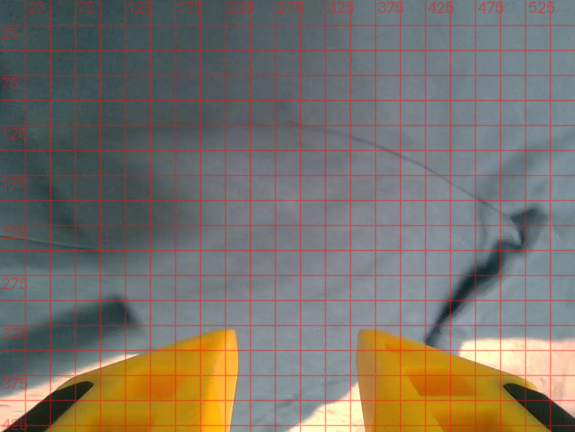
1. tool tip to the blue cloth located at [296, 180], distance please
6.6cm
